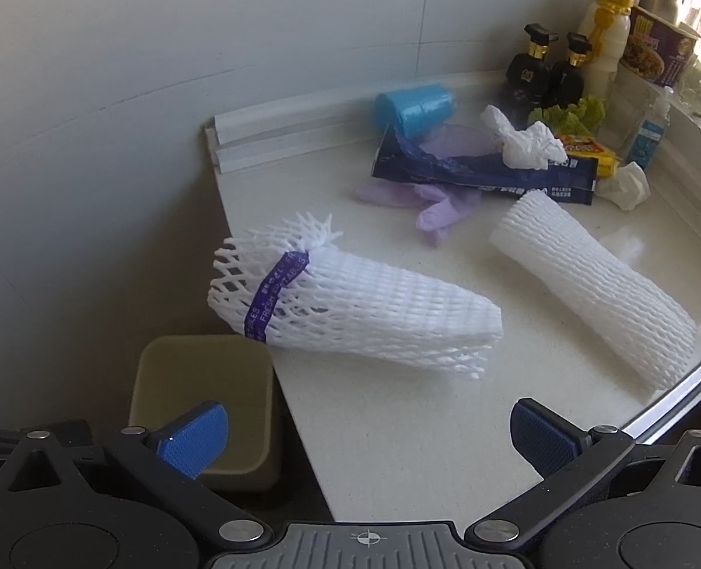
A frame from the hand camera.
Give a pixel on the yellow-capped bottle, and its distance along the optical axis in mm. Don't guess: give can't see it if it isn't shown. (611, 31), 395 millimetres
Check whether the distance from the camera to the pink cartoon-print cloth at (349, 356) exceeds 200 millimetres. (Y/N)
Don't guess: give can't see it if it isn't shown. can't see it
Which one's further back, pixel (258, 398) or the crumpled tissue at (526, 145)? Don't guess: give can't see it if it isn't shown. Pixel (258, 398).
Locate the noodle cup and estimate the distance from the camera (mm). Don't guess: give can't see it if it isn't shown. (658, 46), 407 millimetres
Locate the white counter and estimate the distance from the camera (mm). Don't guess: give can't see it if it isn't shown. (416, 451), 281 millimetres
